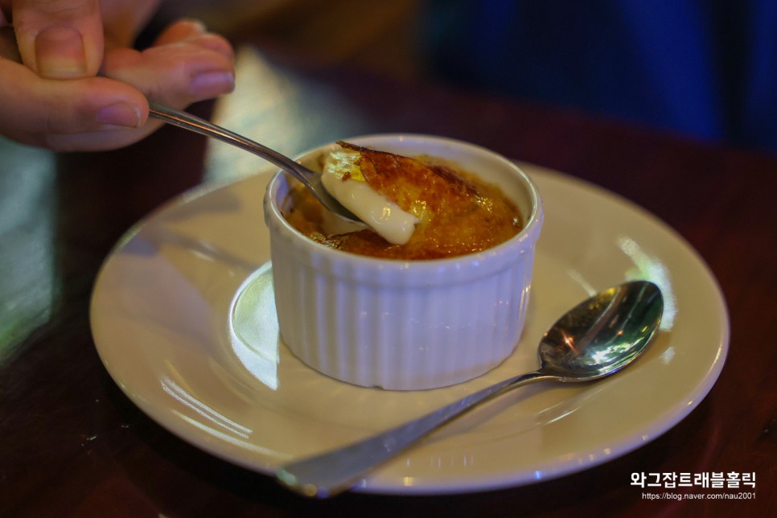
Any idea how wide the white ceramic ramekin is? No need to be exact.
approximately 84 millimeters
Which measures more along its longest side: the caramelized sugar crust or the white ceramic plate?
the white ceramic plate
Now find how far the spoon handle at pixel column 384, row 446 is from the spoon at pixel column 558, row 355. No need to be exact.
approximately 85 millimeters
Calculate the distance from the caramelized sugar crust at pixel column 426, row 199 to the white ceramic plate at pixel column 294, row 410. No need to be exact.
approximately 82 millimeters
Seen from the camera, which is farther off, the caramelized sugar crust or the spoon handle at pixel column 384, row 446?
the caramelized sugar crust
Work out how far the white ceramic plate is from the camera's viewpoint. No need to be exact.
approximately 334 millimeters
